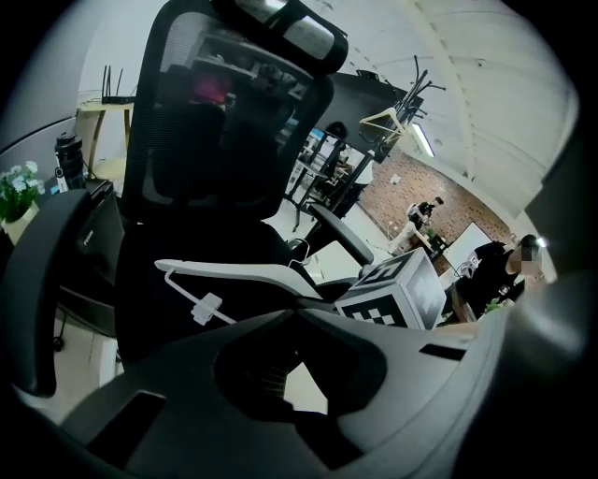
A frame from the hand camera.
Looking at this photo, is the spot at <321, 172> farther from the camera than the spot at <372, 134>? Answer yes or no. yes
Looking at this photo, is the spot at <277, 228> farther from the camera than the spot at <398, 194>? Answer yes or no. no
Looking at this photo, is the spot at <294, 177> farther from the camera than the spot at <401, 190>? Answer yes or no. no
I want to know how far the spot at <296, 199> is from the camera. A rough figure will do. That's 2.1 m.
